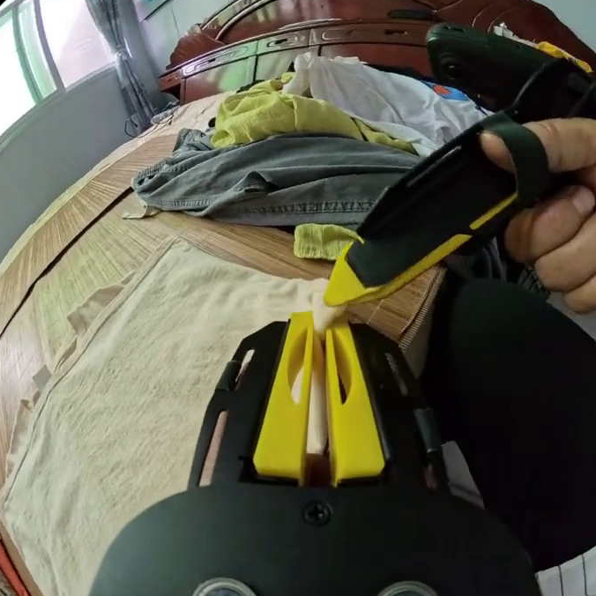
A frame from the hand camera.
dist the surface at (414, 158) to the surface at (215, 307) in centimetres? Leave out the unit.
35.2
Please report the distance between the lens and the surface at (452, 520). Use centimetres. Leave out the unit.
3.5
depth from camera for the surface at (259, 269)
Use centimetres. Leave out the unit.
33.6
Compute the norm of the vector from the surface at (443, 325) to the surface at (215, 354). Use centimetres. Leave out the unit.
26.0
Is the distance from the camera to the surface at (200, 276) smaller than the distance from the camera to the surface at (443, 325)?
No
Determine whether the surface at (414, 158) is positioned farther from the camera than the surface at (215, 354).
Yes
